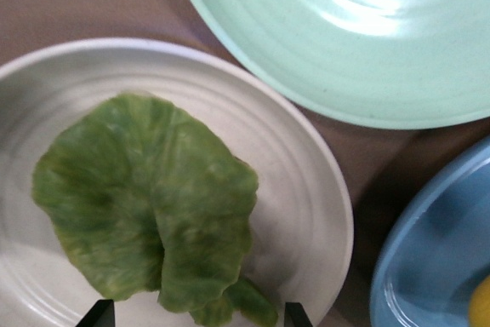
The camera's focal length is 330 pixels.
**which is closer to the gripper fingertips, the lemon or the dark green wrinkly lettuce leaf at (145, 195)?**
the dark green wrinkly lettuce leaf

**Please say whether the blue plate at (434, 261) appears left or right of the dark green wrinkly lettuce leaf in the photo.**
right

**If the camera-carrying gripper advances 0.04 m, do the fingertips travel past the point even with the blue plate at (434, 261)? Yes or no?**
yes

